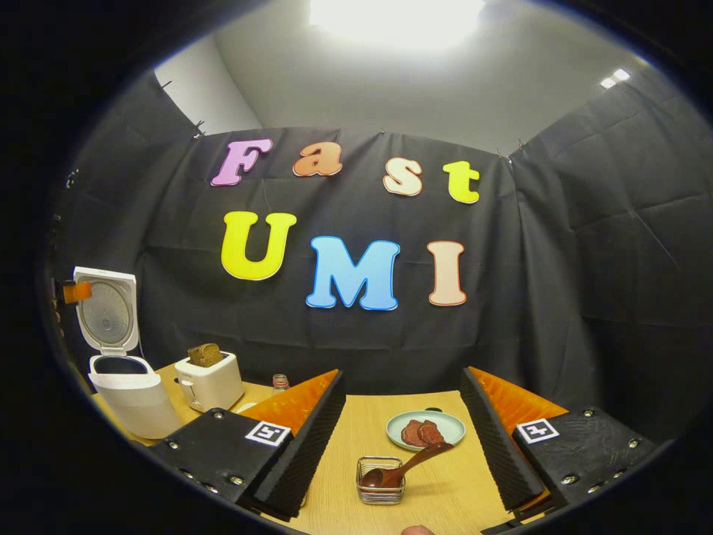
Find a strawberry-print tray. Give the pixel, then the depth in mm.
I can't see the strawberry-print tray here.

How far off is the small bottle from whoever took this picture? A rough figure will do.
416 mm, roughly.

